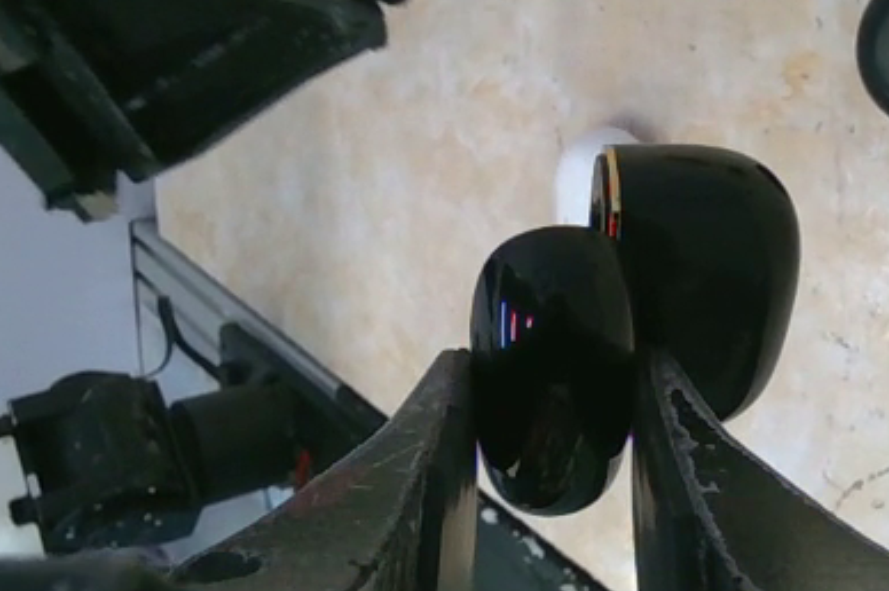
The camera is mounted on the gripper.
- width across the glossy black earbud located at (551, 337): 0.021 metres
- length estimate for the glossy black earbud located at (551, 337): 0.039 metres
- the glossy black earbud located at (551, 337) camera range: 0.126 metres
